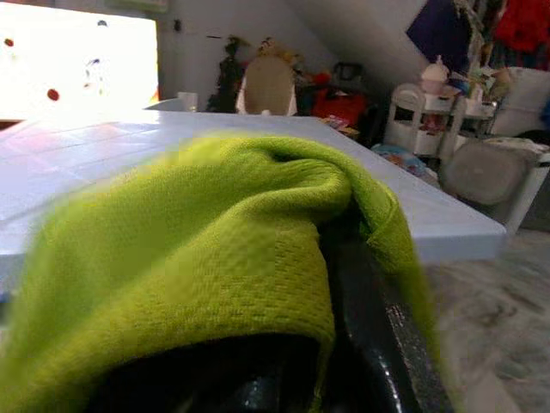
- Need depth of the spot at pixel (x=378, y=230) from the camera. A rough figure will do.
- About 8 centimeters from the camera.
- Compare the depth of the spot at pixel (x=251, y=160) and the spot at pixel (x=56, y=169). Which is farther?
- The more distant is the spot at pixel (x=56, y=169).
- Is the spot at pixel (x=91, y=281) less than 3.4 centimeters out from the lens? Write 1 for yes and 0 for no.
- 0
- Compare the depth of the spot at pixel (x=435, y=224) and the spot at pixel (x=235, y=170). Which is farther?
- The spot at pixel (x=435, y=224) is more distant.
- How far back from the lens is the spot at pixel (x=259, y=201)? A rough figure will do.
- The depth is 7 centimeters.
- Estimate how far the spot at pixel (x=56, y=169) lies from the spot at pixel (x=259, y=201) in the physical scene. A rough figure will do.
- That's roughly 52 centimeters.
- What's the 3D distance the spot at pixel (x=91, y=281) to the spot at pixel (x=435, y=224)? A rough figure will do.
- Straight line: 45 centimeters.
